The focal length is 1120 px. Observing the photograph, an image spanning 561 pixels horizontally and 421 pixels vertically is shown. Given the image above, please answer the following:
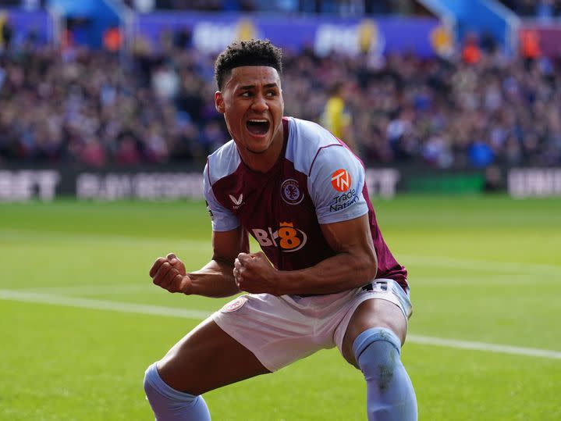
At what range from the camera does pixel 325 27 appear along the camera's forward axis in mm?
39754

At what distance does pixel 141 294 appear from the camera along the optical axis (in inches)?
473

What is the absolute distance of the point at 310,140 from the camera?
5121 mm

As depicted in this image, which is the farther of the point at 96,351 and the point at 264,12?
the point at 264,12

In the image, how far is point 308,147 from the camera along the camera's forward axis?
16.7 feet

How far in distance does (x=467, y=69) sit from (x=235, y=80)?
3452 centimetres

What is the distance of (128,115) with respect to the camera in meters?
31.3

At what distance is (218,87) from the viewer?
5257 millimetres

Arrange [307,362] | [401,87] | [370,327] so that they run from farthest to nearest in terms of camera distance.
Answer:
[401,87], [307,362], [370,327]

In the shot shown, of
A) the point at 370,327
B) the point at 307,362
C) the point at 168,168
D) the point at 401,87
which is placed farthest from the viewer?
the point at 401,87

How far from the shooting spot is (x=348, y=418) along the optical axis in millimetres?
6442

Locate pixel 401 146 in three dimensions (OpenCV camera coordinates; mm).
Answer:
(3656, -1934, 33884)

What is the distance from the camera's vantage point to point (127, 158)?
99.7ft

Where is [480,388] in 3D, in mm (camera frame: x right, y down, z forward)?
(1280, 1140, 7187)

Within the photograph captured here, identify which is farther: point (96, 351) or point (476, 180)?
point (476, 180)

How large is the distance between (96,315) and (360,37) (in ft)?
101

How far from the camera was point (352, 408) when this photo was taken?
6.71 m

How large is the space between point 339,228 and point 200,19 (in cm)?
3326

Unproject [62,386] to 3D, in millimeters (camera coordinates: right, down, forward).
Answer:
(-1424, 1148, 7325)

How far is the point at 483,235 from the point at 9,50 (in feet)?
56.7

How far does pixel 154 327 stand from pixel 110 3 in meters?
28.0

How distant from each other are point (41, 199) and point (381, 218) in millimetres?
10014

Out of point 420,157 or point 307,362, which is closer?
point 307,362
